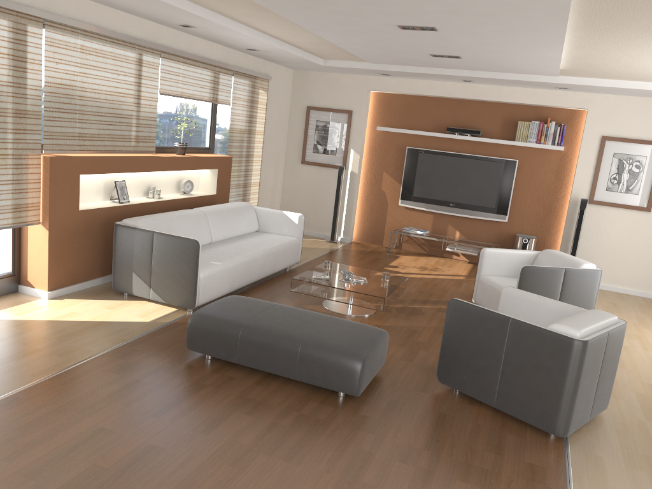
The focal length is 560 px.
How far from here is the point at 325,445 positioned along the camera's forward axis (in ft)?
10.0

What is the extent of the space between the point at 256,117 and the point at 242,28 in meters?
2.23

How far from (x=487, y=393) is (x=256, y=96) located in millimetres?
5431

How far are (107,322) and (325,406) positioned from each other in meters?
1.99

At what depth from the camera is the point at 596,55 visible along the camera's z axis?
16.8ft

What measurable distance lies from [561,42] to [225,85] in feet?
13.3

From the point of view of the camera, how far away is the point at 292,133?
29.0ft

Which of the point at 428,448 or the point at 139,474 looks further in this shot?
the point at 428,448

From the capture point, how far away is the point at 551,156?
7784 mm

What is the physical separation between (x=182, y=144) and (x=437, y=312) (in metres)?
3.35

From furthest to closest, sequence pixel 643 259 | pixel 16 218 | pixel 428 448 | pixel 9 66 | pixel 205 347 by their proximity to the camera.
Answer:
pixel 643 259, pixel 16 218, pixel 9 66, pixel 205 347, pixel 428 448

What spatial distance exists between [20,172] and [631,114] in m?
6.91

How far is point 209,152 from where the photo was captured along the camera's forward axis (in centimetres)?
729

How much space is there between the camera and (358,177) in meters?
8.62

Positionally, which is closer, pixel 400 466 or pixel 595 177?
pixel 400 466

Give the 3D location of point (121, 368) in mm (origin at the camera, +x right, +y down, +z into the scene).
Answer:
(-1330, 807, 3681)

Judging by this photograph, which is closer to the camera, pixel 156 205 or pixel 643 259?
pixel 156 205

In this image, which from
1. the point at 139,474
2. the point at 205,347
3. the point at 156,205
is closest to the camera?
the point at 139,474

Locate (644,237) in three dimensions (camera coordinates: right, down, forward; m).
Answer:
(4.11, -0.09, 7.30)

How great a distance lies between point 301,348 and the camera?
360cm

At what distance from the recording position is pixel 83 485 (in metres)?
2.51

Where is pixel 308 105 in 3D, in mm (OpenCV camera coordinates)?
(-269, -2137, 8675)

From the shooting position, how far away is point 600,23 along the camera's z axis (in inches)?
153
